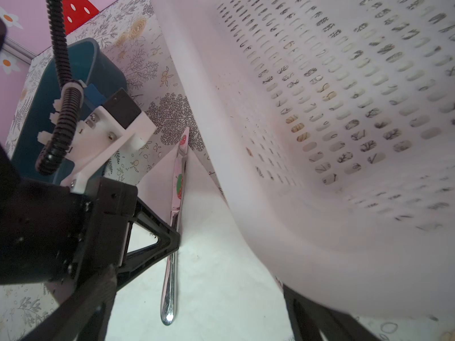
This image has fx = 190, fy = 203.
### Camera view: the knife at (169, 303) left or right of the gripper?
Left

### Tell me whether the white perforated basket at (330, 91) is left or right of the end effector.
Right

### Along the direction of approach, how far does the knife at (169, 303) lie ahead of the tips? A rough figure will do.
About 49 millimetres

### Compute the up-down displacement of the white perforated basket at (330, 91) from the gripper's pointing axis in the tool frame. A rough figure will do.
67 millimetres up

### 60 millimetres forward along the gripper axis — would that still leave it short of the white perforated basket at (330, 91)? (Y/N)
Y

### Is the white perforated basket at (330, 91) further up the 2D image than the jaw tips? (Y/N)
Y

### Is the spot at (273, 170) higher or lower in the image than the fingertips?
Higher

